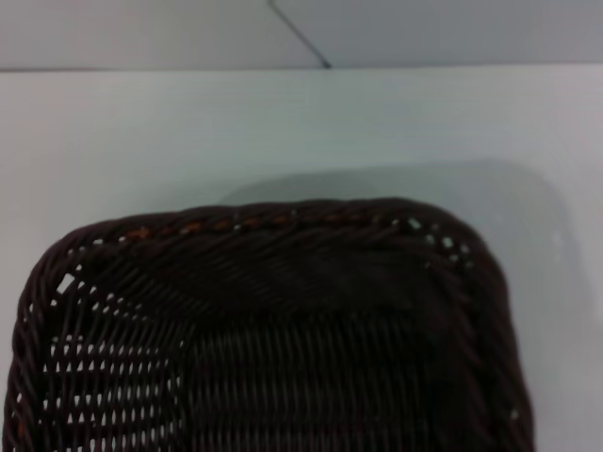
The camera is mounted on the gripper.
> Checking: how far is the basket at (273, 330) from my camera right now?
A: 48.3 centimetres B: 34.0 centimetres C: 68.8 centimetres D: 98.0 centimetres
B
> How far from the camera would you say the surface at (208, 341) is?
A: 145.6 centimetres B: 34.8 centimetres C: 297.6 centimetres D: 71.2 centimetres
B
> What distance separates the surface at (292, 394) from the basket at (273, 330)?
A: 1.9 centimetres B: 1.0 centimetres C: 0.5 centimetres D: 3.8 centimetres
D
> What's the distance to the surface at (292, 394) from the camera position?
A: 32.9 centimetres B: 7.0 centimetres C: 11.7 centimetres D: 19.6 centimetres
A
